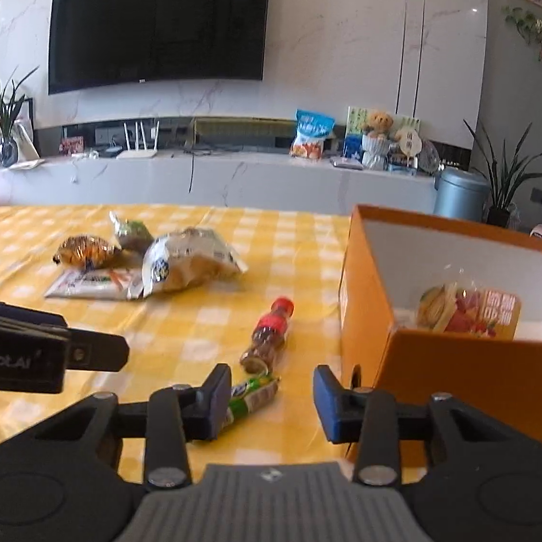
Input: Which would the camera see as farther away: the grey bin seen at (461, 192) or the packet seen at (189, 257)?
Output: The grey bin.
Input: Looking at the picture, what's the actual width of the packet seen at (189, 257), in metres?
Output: 0.063 metres.
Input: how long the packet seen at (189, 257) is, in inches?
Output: 4.2 inches.
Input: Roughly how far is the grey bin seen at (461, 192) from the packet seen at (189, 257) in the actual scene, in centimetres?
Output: 140.0 centimetres.
